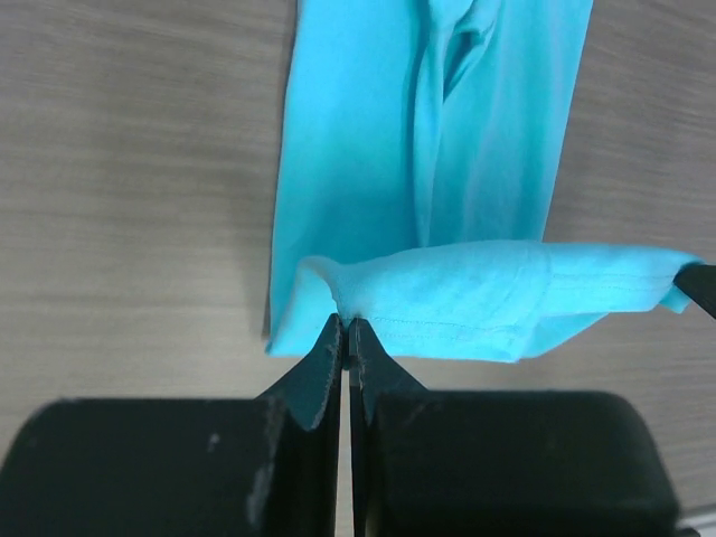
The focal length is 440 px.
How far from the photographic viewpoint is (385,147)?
0.896 feet

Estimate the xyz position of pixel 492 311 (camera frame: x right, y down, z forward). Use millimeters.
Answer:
(55, 17, 181)

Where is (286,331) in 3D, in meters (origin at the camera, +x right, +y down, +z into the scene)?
(-0.042, 0.036, 0.259)

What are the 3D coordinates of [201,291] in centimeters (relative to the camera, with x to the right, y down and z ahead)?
(-9.4, 1.2, 26.2)

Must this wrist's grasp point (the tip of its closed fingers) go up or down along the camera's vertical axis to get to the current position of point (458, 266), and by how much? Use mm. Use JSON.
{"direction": "up", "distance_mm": 20}

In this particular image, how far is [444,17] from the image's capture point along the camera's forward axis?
251 mm

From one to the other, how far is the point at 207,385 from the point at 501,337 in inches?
7.32

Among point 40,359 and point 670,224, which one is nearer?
point 40,359

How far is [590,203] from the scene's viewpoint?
34.0cm

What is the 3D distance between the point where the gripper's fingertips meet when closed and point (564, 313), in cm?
12.1

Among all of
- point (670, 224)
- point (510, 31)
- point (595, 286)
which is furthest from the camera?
point (670, 224)

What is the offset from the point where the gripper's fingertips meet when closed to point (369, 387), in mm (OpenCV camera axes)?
(5, 5, -63)

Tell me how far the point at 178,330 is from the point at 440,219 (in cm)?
18.0

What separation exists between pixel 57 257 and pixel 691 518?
671mm

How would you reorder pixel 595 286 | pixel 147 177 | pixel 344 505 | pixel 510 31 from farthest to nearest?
1. pixel 510 31
2. pixel 147 177
3. pixel 595 286
4. pixel 344 505

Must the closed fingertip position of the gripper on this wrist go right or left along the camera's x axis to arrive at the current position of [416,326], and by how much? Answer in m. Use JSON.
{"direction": "right", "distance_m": 0.025}

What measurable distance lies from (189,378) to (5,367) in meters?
0.10

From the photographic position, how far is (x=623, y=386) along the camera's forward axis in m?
0.41

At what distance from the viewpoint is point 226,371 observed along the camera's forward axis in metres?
0.28

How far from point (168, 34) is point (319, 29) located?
7.9cm

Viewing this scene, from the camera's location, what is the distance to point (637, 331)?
0.39m

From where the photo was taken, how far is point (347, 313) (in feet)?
0.48

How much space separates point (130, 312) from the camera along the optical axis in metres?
0.25

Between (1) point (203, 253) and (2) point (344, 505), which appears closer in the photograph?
(2) point (344, 505)

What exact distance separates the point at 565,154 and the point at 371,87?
0.519 ft

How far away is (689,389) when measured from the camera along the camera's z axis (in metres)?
0.44
